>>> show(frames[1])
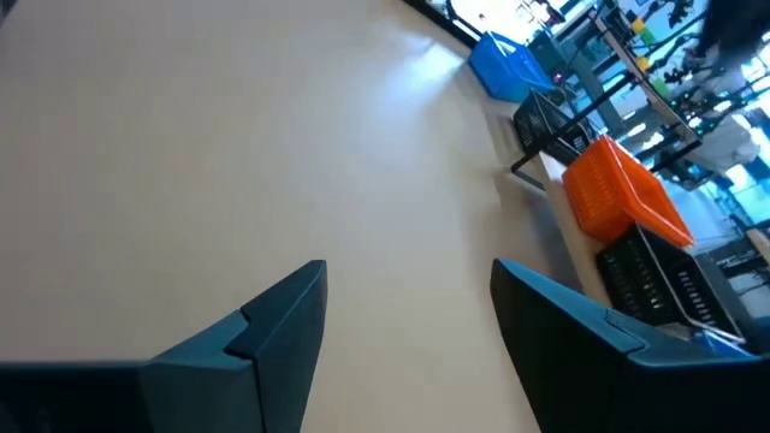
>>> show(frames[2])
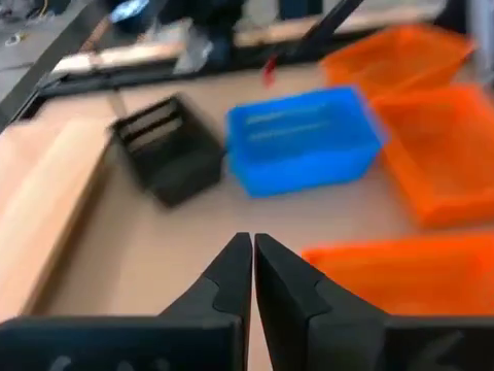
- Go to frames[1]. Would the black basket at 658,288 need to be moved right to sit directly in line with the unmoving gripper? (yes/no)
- no
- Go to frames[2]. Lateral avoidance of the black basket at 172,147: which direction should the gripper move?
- right
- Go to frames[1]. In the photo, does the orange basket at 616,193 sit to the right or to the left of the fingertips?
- right
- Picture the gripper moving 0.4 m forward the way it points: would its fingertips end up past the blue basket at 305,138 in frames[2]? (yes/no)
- yes
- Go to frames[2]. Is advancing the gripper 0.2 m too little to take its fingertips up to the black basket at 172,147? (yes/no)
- yes
